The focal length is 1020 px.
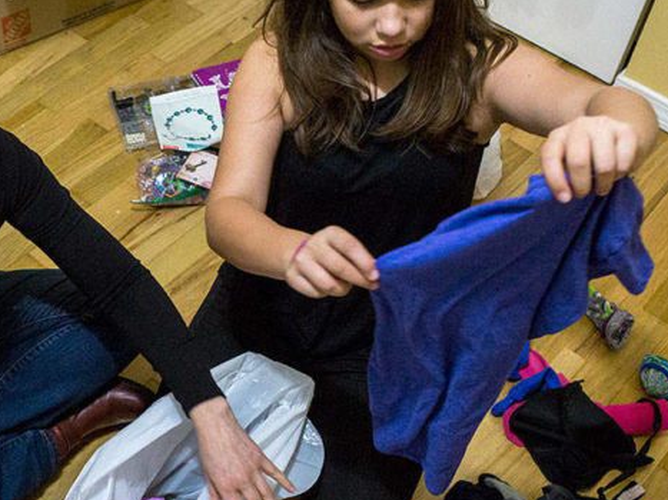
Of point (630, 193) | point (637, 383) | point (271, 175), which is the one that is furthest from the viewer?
point (637, 383)

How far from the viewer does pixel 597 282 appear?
6.21 feet

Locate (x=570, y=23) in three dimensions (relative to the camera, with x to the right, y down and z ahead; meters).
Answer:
(0.47, -0.46, 2.20)

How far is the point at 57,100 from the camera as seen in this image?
2110mm

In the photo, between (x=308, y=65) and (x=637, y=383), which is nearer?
(x=308, y=65)

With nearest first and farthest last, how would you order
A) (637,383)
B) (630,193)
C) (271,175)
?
(630,193)
(271,175)
(637,383)

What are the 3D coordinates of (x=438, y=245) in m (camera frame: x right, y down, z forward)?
(0.10, 0.00, 1.05)

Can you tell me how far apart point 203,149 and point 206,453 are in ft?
2.95

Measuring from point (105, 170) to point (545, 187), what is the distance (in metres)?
1.18

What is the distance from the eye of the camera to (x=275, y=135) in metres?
1.27

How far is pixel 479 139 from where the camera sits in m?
1.30

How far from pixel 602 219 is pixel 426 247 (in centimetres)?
19

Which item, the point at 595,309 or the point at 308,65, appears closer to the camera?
the point at 308,65

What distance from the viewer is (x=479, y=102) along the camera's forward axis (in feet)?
4.18

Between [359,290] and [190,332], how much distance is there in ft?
0.83

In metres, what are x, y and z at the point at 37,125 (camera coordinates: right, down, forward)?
(-0.61, -0.26, 2.06)

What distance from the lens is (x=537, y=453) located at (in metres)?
1.64

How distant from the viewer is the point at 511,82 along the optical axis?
49.1 inches

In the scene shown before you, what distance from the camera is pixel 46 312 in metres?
1.48

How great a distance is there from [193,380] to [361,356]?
277 millimetres

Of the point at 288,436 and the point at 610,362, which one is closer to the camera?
the point at 288,436

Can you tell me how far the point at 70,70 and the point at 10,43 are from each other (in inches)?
5.9

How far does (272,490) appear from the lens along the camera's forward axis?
129 cm
